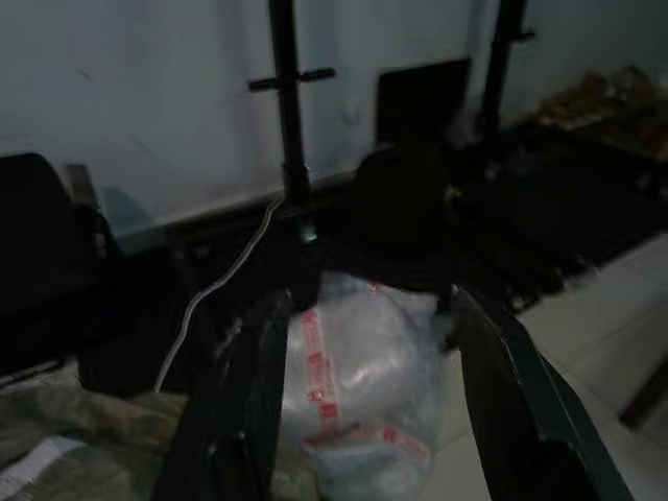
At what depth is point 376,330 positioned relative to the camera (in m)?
0.888

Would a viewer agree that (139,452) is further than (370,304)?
No

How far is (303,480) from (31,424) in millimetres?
347

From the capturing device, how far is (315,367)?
85.2cm

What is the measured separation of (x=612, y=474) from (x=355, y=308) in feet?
2.848

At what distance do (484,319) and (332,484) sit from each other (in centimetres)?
84.2

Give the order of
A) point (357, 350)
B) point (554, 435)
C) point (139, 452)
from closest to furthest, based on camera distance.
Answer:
point (554, 435)
point (139, 452)
point (357, 350)

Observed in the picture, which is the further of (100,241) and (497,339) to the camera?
(100,241)

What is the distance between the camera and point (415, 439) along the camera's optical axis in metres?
0.901

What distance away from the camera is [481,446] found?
93mm

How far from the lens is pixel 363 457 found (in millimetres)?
831

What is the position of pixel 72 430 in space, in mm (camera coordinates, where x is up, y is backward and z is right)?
(-233, -550, -344)

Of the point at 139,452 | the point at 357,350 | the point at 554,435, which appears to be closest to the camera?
the point at 554,435

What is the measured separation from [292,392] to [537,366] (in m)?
0.783

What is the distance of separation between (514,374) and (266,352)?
4.9 cm

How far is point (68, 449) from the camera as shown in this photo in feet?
1.705

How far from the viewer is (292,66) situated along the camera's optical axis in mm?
1231

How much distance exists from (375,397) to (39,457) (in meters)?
0.535

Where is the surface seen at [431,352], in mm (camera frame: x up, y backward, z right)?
(-243, -1017, 223)

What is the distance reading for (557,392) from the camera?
2.95 inches

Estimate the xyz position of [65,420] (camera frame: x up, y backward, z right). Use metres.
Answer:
(-0.226, -0.564, -0.363)

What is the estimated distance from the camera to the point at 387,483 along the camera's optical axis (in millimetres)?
845

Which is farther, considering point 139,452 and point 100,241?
point 100,241
